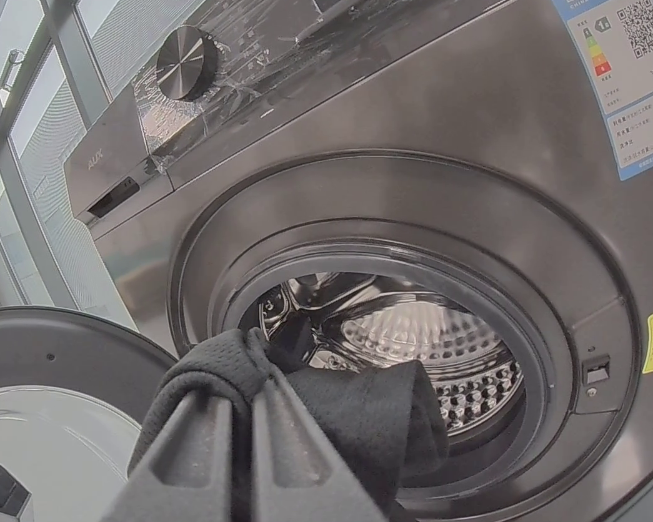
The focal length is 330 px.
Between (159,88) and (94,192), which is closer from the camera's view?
(159,88)

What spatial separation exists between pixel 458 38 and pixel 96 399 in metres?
0.442

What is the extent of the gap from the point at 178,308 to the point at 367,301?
35.4 cm

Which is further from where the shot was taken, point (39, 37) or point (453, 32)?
point (39, 37)

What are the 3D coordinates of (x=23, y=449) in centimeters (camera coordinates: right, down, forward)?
(-28.1, 21.6, 22.1)

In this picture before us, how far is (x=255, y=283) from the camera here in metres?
0.284

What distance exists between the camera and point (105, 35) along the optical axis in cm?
103.6

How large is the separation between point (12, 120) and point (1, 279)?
1746mm

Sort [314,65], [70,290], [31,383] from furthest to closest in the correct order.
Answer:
[70,290] > [31,383] > [314,65]

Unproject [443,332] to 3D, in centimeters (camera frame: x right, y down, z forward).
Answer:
(20.8, 12.8, 58.8)

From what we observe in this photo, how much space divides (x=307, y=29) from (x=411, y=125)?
85 millimetres

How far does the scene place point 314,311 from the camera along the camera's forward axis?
2.201 feet

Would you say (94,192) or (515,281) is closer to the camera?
(515,281)

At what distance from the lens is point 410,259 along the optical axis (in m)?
0.227

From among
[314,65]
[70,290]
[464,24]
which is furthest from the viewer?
[70,290]

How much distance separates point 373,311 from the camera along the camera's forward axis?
0.622m

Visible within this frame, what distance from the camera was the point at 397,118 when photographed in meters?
0.183

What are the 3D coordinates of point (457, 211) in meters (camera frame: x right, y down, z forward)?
(0.083, -0.028, 0.206)

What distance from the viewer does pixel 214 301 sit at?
0.329 metres

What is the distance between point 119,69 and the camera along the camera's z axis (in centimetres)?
108.4

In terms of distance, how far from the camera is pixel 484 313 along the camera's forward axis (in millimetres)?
225

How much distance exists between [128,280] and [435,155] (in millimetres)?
373

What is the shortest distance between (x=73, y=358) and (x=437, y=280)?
1.140ft
